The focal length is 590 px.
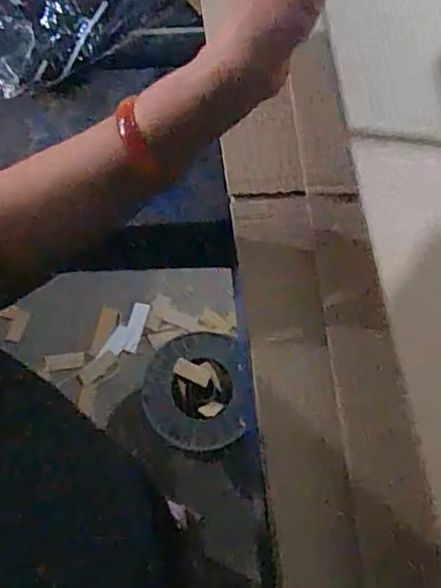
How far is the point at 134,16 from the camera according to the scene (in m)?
0.543

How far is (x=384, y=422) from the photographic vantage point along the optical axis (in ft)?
1.263

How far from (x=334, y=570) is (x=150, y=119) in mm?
300

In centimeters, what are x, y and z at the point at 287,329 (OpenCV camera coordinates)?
(4.5, 2.3, 40.2)

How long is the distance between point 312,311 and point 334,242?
0.183 feet

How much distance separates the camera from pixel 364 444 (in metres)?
0.387

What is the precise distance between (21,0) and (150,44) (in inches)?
4.74

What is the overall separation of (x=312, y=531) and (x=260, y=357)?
0.112 meters

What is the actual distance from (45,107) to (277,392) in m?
0.314

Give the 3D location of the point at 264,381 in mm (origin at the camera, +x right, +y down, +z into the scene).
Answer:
(29, 57, 401)

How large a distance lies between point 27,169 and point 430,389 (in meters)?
0.291

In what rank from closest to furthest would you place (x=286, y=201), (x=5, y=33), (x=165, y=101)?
1. (x=165, y=101)
2. (x=286, y=201)
3. (x=5, y=33)

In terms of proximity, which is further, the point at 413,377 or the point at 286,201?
the point at 286,201

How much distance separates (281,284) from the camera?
0.409m

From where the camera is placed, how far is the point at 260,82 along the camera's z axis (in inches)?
12.89

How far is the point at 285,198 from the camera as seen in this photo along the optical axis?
448 millimetres

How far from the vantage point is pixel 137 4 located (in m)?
0.550

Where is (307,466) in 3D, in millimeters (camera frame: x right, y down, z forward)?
(56, 110, 393)

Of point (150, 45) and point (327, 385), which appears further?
point (150, 45)

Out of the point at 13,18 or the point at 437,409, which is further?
the point at 13,18

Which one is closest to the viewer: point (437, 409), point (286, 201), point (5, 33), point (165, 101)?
point (165, 101)

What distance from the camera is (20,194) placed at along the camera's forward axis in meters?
0.383

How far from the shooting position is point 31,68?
48.4cm
